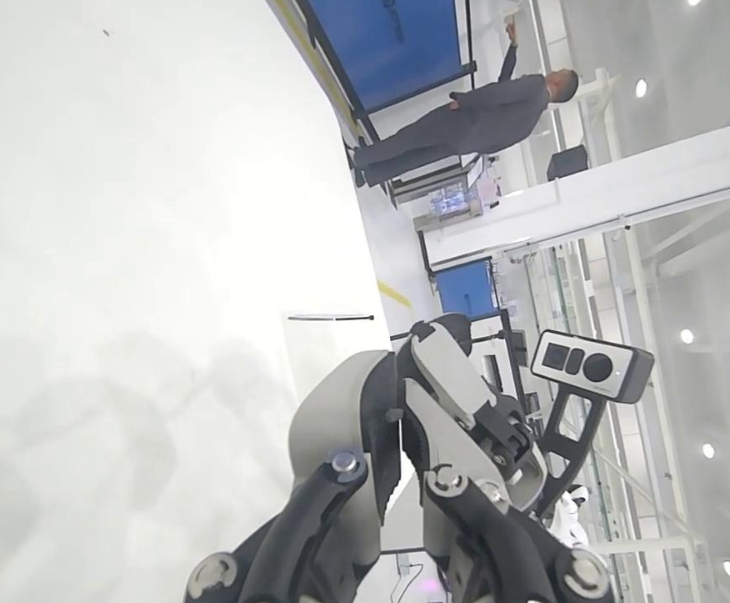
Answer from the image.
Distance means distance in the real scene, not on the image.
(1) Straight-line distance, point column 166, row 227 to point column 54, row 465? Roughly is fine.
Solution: 14 centimetres.
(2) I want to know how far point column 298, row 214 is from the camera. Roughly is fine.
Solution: 42 centimetres.
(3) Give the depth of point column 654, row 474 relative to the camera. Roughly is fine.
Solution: 338 centimetres.
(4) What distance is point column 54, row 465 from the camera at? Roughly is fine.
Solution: 13 centimetres.
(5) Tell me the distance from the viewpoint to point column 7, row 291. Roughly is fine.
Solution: 14 centimetres.
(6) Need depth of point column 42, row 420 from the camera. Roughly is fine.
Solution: 14 centimetres.
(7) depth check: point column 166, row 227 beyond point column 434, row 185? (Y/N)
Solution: N.
